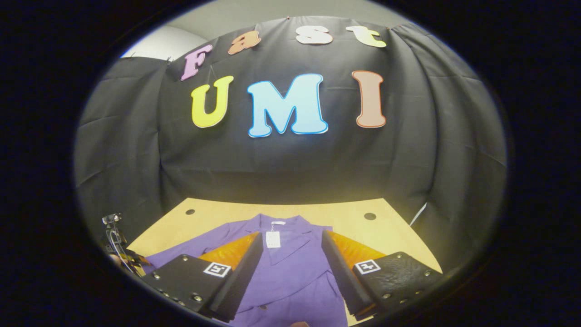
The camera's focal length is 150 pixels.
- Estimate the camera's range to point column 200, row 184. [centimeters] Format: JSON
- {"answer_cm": 72.7}
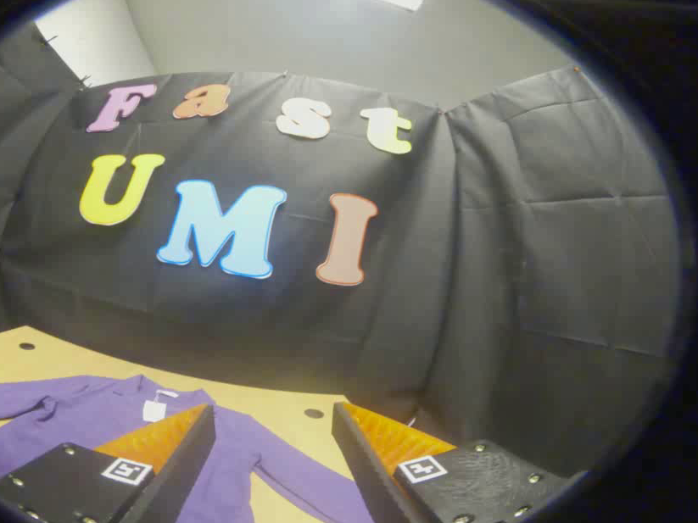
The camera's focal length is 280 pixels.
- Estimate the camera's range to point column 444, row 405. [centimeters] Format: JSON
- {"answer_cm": 67.7}
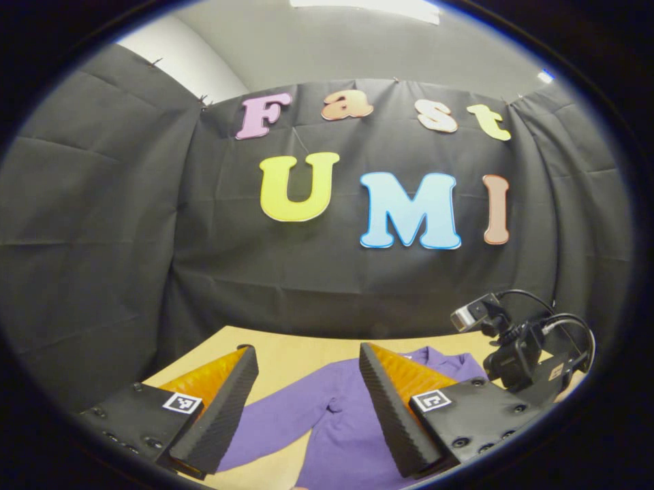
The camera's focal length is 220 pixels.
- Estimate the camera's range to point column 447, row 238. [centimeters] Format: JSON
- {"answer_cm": 78.5}
